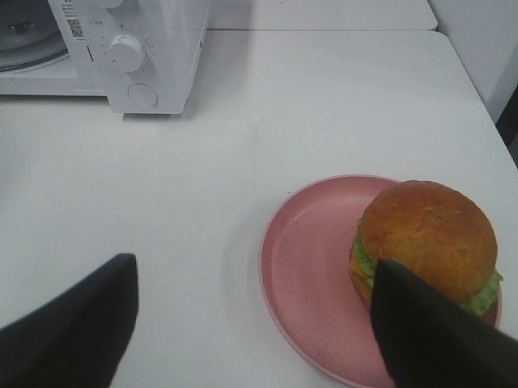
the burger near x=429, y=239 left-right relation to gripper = right
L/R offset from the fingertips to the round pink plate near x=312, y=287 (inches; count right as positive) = 2.0
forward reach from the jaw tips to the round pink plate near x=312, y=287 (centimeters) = 20.9
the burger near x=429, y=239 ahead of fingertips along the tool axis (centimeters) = 15.5
